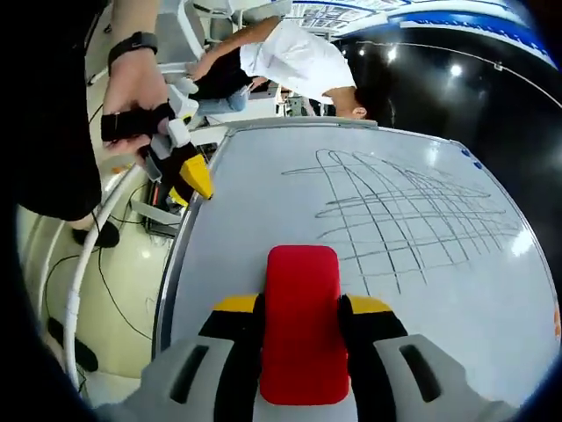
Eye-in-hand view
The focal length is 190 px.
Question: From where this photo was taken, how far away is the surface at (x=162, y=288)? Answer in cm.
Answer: Around 12.0 centimeters.

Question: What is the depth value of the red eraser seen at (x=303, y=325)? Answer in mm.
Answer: Around 95 millimeters.

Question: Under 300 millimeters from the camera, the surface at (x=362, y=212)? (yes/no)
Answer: yes

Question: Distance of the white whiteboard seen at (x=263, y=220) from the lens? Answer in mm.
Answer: Depth: 175 millimeters.

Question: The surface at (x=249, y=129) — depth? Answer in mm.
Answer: Somewhere near 330 millimeters.

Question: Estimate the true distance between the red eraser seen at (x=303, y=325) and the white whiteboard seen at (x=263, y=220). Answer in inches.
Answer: Close to 4.2 inches.

